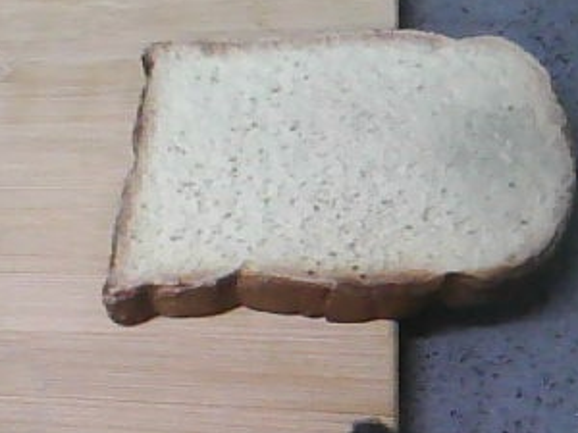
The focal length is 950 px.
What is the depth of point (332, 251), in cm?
27.6
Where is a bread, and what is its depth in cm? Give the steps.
Position in the image: (347, 176)
Edges: (128, 179), (575, 175)
Size in the image = sqrt((575 - 128)^2 + (179 - 175)^2) = 447 px
Physical size: about 13.4 cm
Depth = focal length * physical size / size in the image = 950 * 13.4 / 447 = 28.5 cm
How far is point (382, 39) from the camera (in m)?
0.319
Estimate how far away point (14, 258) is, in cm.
31.5
